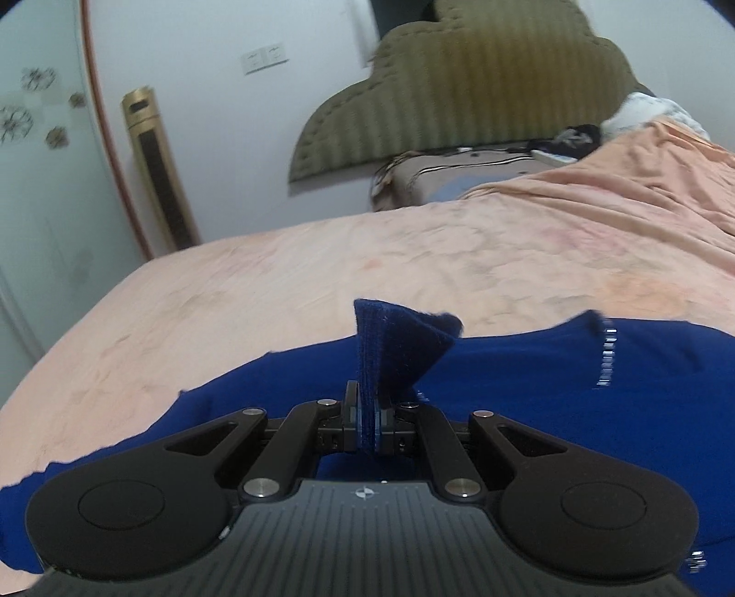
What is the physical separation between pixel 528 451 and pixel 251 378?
230 mm

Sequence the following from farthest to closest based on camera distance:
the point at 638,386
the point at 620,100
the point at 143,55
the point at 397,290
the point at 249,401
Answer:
the point at 620,100, the point at 143,55, the point at 397,290, the point at 249,401, the point at 638,386

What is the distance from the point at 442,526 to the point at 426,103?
4.462 ft

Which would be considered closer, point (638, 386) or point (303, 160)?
point (638, 386)

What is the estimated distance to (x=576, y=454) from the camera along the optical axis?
0.061 metres

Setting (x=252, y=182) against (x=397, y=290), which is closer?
(x=397, y=290)

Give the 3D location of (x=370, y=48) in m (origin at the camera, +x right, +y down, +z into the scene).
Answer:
(0.017, -0.994, 1.028)

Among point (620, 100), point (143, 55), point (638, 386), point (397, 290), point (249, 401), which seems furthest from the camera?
point (620, 100)

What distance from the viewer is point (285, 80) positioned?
105.5 centimetres

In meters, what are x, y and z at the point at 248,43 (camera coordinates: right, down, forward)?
(-0.449, -1.013, 0.957)

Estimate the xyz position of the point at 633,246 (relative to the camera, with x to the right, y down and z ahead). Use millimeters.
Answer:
(314, -73, 304)

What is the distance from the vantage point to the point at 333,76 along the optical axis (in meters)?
1.069

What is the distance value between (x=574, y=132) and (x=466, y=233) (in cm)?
80.3

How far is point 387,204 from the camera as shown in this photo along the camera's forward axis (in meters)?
1.193

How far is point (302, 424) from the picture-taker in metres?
0.083

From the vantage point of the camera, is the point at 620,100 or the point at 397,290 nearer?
the point at 397,290

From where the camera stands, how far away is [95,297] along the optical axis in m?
0.940

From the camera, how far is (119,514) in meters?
0.039

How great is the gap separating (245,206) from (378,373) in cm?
134.5

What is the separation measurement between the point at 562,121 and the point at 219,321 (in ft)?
5.120

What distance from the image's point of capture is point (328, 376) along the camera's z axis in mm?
247

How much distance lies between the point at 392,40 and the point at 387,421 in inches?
53.47

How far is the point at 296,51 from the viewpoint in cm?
100.3
